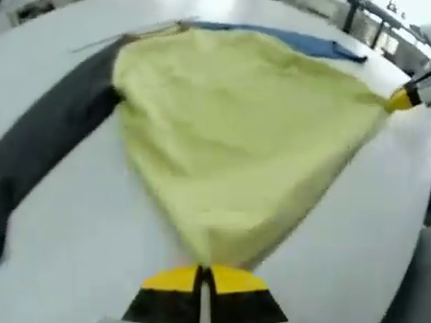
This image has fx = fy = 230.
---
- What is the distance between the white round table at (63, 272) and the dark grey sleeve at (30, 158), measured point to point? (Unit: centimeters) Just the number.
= 12.9
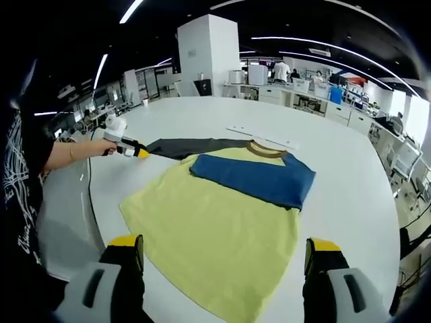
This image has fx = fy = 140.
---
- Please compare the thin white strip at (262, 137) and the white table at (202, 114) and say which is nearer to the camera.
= thin white strip
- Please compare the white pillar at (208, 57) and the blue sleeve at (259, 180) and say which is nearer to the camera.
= blue sleeve
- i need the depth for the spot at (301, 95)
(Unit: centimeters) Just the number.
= 329.4
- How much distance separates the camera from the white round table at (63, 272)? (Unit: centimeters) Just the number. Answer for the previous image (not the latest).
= 12.6
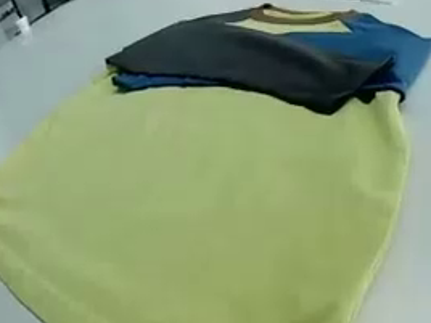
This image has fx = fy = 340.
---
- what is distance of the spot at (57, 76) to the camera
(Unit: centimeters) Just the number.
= 48.3
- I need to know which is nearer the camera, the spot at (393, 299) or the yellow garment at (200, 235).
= spot at (393, 299)
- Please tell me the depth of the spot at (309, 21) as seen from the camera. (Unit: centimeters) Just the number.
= 36.7
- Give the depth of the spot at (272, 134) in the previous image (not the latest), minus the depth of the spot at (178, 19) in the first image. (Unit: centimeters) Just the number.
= 8.6
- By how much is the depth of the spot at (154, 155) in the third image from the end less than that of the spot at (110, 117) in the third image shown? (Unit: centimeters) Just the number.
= 12.8
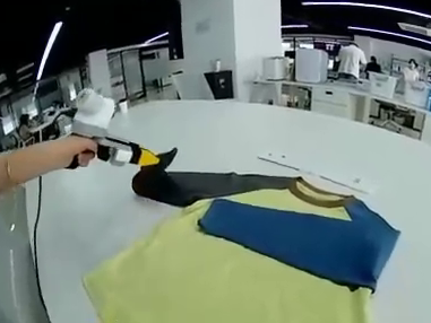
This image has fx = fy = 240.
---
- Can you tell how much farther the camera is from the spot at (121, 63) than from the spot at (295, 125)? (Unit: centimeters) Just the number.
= 505.2
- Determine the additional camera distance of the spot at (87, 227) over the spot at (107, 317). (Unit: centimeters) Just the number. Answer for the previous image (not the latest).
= 5.1
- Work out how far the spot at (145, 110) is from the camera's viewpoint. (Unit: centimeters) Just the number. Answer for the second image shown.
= 118.0
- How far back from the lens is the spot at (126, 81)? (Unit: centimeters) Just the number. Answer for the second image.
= 404.4
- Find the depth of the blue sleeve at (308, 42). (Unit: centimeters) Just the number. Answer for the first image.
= 43.1
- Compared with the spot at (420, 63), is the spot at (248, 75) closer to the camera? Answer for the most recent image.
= yes
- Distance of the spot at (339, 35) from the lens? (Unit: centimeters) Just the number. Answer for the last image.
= 536.1
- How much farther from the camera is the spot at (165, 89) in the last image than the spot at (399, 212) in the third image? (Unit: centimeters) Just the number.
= 578.3
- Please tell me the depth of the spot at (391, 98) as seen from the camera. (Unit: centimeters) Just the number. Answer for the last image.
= 172.8
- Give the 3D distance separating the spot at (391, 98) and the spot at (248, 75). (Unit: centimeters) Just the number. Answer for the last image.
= 170.7
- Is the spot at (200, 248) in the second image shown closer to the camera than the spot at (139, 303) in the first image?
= no
